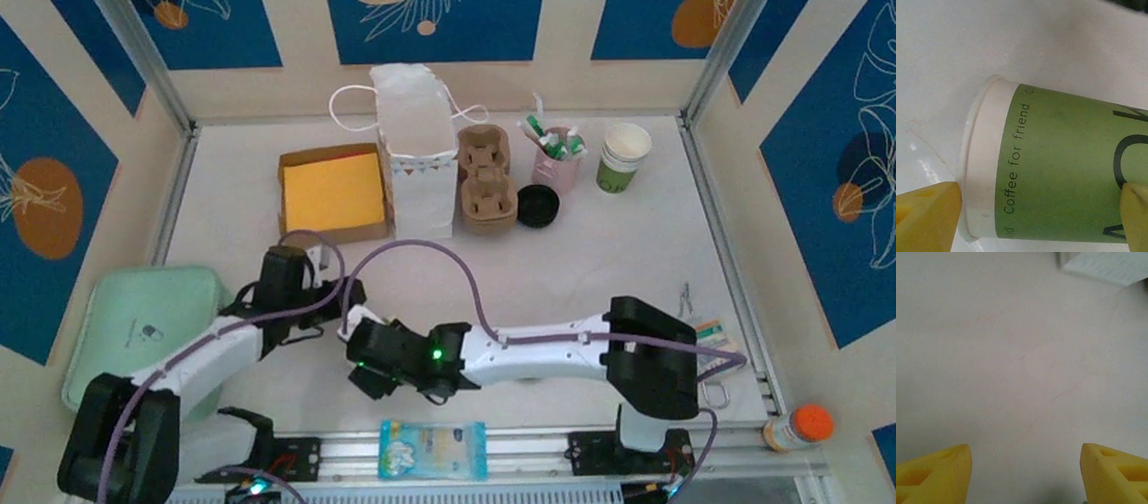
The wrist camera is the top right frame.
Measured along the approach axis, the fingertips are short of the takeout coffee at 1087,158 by 0.8 centimetres.
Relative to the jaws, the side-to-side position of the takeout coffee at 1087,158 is 1.9 centimetres to the right.
